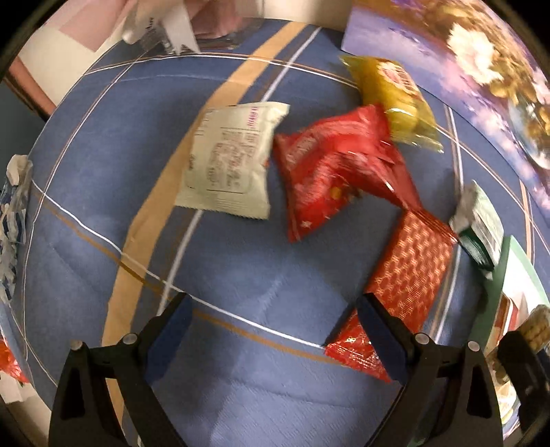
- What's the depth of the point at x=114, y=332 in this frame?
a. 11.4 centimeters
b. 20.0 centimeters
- a
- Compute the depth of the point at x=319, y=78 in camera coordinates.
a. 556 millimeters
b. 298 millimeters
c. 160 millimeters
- c
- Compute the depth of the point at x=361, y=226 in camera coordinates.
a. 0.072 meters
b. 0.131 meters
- b
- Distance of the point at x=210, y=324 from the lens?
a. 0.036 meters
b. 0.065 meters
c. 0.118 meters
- c
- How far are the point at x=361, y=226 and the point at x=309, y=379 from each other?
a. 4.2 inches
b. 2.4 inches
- a
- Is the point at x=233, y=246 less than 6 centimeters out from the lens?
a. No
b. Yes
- a
